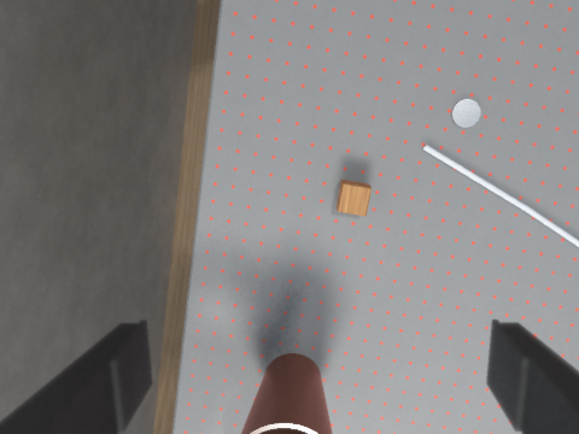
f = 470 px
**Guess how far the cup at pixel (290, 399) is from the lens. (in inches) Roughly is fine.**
12in.

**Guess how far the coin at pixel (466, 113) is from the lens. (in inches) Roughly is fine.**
13in.

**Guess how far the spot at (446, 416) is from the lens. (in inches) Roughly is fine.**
15in.

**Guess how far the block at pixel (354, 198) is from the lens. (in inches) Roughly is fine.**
13in.

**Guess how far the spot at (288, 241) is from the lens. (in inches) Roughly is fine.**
14in.

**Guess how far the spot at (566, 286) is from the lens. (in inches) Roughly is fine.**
14in.

